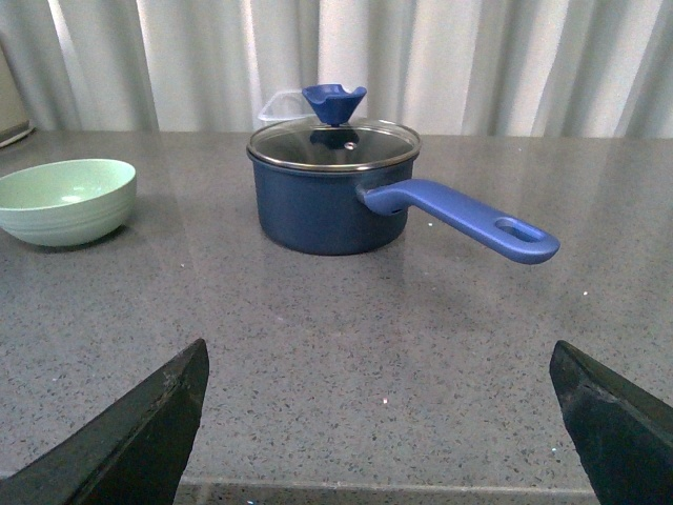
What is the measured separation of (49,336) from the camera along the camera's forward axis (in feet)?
0.99

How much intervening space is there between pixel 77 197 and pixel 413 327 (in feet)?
1.31

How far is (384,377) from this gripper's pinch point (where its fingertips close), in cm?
17.7

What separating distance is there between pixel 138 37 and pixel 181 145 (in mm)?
208

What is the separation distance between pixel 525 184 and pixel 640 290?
24.7cm

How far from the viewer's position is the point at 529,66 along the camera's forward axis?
72.0cm

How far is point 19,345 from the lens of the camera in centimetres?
29.2

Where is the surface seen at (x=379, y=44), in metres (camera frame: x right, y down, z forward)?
(0.072, -0.365, 0.713)

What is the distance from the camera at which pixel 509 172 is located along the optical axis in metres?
0.60

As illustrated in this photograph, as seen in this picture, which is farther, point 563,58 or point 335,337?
point 563,58

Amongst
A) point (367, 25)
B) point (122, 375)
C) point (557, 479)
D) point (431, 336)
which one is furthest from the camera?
point (367, 25)

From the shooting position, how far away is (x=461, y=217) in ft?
0.83

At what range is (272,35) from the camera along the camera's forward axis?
701 mm

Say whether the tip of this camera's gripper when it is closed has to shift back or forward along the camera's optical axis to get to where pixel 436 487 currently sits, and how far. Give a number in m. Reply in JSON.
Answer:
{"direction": "forward", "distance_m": 0.105}

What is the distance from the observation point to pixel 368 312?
324mm

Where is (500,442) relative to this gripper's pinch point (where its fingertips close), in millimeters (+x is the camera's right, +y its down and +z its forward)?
(81, 78, 127)

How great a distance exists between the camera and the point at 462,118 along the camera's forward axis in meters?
0.76

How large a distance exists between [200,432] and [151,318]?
0.12 metres

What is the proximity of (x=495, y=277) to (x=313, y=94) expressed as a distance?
242 mm

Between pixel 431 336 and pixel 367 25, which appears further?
pixel 367 25

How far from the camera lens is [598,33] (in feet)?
2.32

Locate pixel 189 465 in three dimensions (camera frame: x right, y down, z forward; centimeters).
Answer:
(-7.6, 10.8, 21.6)

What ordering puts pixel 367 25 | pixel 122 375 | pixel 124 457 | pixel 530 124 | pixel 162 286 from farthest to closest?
pixel 530 124 > pixel 367 25 > pixel 162 286 > pixel 122 375 > pixel 124 457

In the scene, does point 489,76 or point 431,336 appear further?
point 489,76

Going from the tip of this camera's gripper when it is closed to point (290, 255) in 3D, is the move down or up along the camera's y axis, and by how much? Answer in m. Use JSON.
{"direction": "up", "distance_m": 0.025}

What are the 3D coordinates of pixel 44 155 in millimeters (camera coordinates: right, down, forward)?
(-479, -168, 679)

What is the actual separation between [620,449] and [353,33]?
2.409 ft
